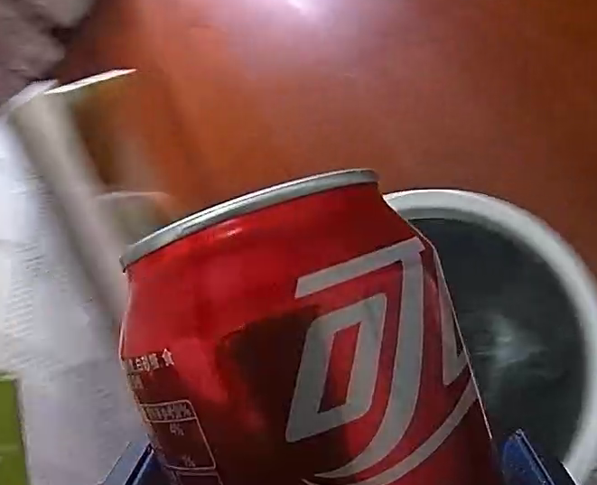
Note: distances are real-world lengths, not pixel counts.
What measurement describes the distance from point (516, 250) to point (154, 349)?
317 millimetres

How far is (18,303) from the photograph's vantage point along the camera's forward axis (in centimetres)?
31.2

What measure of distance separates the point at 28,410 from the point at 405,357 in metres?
0.27

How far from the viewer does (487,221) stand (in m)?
0.36

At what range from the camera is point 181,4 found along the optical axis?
1009mm

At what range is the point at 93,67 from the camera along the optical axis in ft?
3.61

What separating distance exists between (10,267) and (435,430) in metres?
0.32

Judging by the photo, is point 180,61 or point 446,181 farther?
point 180,61

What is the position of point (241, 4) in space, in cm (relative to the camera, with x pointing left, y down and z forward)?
(10.5, -42.2, 92.2)

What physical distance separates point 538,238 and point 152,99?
0.80 m

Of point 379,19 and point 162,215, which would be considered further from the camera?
point 379,19

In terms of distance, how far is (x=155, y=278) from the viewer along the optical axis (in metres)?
0.10

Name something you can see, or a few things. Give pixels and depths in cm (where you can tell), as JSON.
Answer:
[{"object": "red soda can", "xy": [335, 444], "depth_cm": 8.6}, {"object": "bin", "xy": [561, 336]}]

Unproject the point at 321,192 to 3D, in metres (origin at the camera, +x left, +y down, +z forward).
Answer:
(-0.004, -0.008, 0.095)

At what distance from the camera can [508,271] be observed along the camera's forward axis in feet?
1.25

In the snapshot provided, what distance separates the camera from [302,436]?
0.09 m

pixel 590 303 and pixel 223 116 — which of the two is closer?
pixel 590 303

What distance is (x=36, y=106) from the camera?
0.40 m
